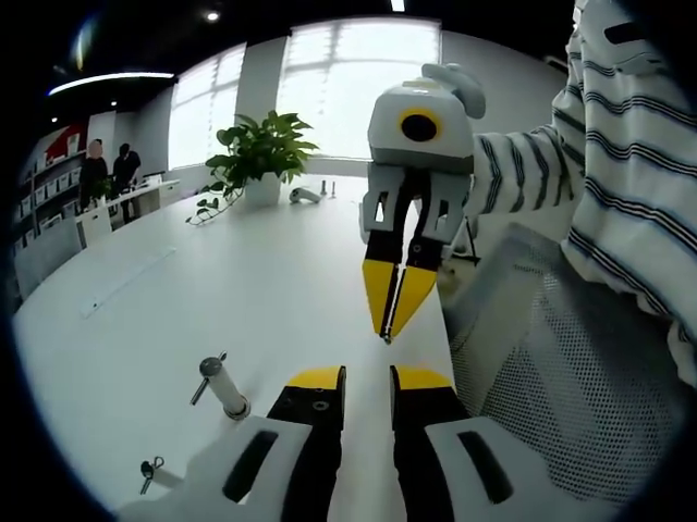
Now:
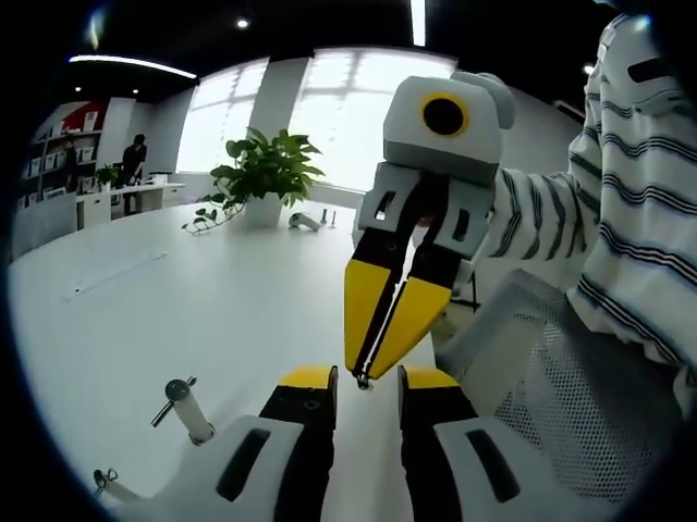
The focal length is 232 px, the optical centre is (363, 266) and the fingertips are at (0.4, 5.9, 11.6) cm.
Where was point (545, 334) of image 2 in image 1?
[544, 283]
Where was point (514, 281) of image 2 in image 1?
[508, 235]
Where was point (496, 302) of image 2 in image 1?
[493, 257]
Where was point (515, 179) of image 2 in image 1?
[494, 144]
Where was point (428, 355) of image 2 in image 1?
[436, 311]
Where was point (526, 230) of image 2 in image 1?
[509, 189]
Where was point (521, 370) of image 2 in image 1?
[523, 322]
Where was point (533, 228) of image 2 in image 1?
[515, 187]
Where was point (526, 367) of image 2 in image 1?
[529, 316]
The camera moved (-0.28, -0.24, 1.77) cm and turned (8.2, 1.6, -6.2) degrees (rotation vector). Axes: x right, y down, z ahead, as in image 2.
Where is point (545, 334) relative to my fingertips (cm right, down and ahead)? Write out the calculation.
In image 1: (544, 283)
Lens distortion: too large to triangulate
Depth ≈ 17.7 cm
Right of the camera ≈ 18.7 cm
Down from the camera ≈ 7.1 cm
Offset = (right, down, depth) - fingertips = (18.7, 7.1, 17.7) - (0.4, 5.9, 11.6) = (18.3, 1.2, 6.1) cm
If I closed now, would that point be between the fingertips? no
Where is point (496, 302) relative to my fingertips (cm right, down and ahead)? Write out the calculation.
In image 1: (493, 257)
Lens distortion: too large to triangulate
Depth ≈ 25.4 cm
Right of the camera ≈ 16.5 cm
Down from the camera ≈ 4.6 cm
Offset = (right, down, depth) - fingertips = (16.5, 4.6, 25.4) - (0.4, 5.9, 11.6) = (16.1, -1.3, 13.8) cm
If I closed now, would that point be between the fingertips? no
